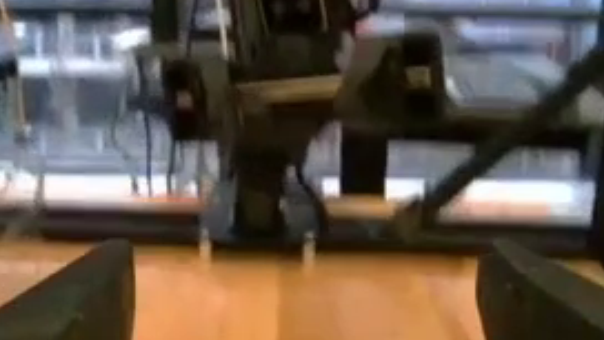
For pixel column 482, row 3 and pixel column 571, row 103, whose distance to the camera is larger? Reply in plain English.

Pixel column 482, row 3 is further away.

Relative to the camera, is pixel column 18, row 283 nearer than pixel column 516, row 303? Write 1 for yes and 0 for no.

0

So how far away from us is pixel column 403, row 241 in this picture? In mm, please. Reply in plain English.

Estimated at 804 mm.

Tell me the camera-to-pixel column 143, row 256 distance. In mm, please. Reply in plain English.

Depth: 788 mm.

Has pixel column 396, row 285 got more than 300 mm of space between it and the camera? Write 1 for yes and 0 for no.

1

